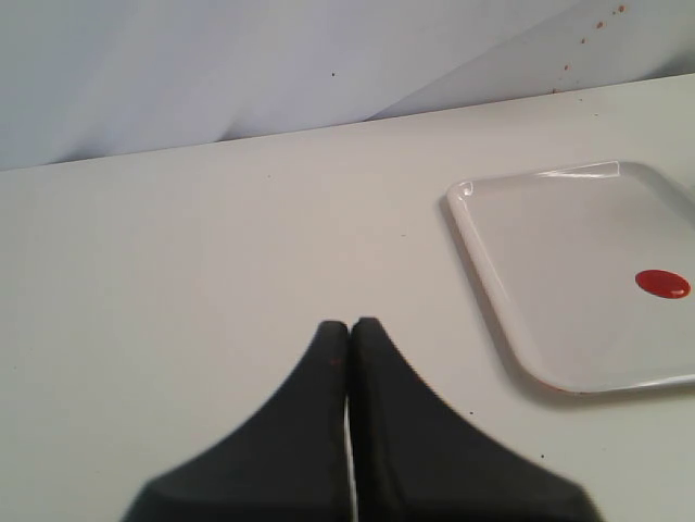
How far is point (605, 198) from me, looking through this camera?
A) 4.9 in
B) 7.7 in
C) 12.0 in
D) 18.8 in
D) 18.8 in
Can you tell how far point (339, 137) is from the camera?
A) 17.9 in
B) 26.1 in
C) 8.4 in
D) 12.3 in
B) 26.1 in
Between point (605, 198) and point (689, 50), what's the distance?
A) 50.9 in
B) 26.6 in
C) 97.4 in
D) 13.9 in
D) 13.9 in
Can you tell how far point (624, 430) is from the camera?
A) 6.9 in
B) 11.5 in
B) 11.5 in
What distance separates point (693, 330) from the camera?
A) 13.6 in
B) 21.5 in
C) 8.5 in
A) 13.6 in
